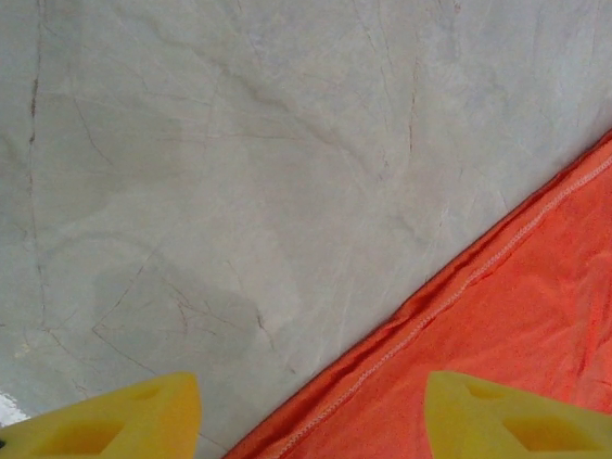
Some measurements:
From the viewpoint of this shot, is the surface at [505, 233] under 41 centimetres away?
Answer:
Yes
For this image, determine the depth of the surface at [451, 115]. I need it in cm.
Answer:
Around 19.6 centimetres
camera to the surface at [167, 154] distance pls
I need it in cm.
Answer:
Around 13.7 centimetres
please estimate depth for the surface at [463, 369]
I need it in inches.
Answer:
Around 11.7 inches
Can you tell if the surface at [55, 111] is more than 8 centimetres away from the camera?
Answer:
Yes
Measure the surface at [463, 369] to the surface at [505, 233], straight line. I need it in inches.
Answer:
Around 4.2 inches
